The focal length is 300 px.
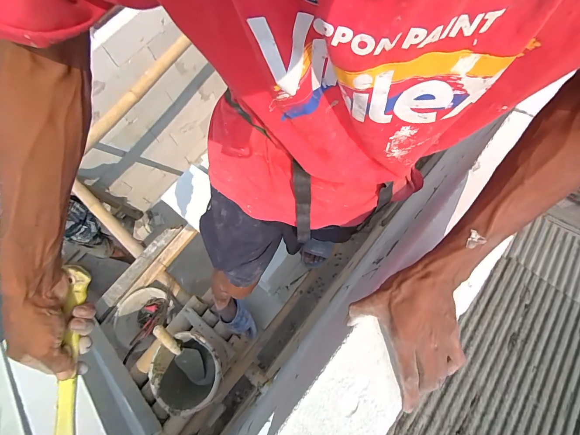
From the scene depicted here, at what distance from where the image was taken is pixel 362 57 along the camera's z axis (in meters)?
0.18

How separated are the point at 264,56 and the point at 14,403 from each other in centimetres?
133.8

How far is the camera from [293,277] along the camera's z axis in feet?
3.99

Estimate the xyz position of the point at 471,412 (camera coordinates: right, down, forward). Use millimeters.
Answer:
(1209, 1299, 1991)

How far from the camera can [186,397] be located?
102.1cm

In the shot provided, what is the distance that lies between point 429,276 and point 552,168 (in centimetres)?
15.3

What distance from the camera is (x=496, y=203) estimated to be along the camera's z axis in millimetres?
304

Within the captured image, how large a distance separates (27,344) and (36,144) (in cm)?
21.4

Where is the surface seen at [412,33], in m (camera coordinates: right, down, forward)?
(0.069, -0.104, 0.169)

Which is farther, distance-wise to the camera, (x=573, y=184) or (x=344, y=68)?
(x=573, y=184)

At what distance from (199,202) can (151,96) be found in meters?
1.37

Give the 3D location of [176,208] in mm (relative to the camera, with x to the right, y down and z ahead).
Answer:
(-460, -34, 1207)

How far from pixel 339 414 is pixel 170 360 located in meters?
0.85

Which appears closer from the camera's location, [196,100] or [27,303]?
[27,303]

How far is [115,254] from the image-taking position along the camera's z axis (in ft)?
8.35

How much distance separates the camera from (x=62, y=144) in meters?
0.30

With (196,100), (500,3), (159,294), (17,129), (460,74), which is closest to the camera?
(500,3)

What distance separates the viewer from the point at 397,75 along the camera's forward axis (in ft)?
0.64

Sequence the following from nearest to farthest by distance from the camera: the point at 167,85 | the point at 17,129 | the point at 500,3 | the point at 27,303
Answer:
1. the point at 500,3
2. the point at 17,129
3. the point at 27,303
4. the point at 167,85

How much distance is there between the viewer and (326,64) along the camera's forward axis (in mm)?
237

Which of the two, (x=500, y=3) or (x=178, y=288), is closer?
(x=500, y=3)

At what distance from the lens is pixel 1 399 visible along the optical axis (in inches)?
37.95

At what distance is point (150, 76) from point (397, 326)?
1706 mm
